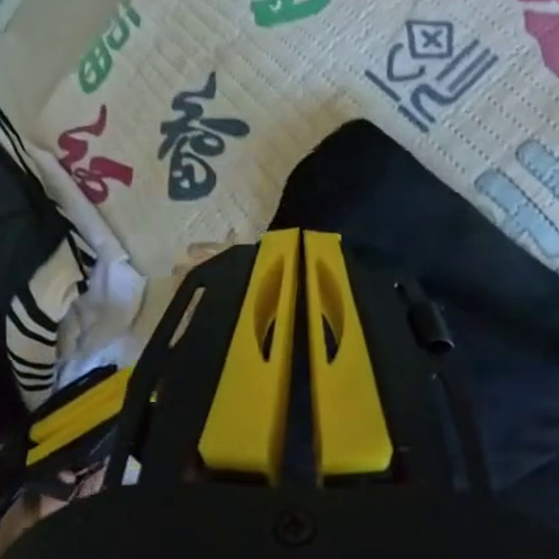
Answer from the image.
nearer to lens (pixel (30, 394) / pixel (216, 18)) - pixel (216, 18)
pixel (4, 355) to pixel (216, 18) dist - 27.4 cm
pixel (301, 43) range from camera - 18.2 cm
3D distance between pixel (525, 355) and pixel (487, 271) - 4.4 cm
